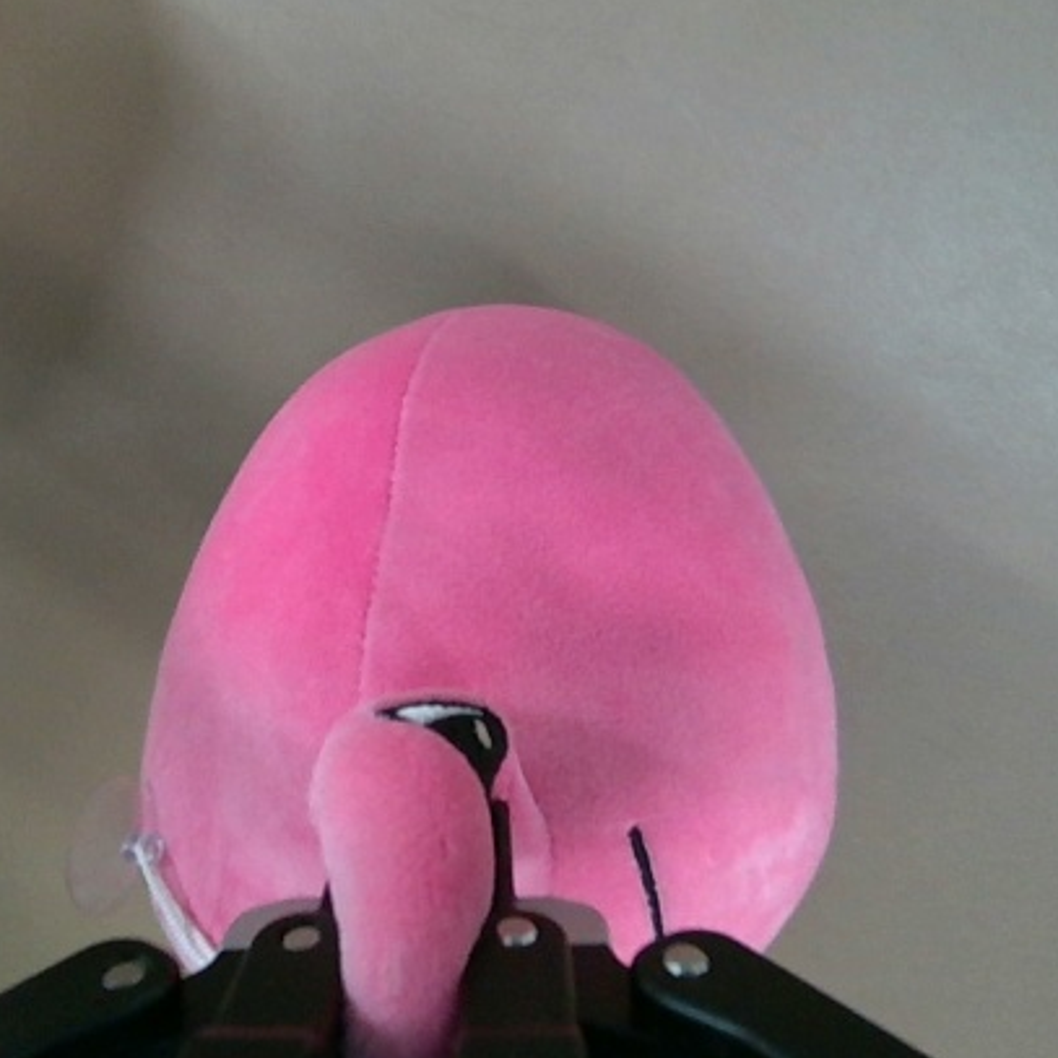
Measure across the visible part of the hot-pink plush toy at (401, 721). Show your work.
True size ≈ 12.7 cm
Endpoints: (159, 838), (784, 538)
Size in the image = √((784 - 159)² + (838 - 538)²) = 693 px
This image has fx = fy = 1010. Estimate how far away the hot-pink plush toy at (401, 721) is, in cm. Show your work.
Distance = focal length × true size / size in the image = 1010 × 12.7 / 693 = 18.5 cm
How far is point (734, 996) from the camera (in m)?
0.10
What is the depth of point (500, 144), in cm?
39.0
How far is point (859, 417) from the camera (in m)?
0.37
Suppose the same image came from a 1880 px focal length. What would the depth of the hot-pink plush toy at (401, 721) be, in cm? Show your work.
Distance = focal length × true size / size in the image = 1880 × 12.7 / 693 = 34.5 cm
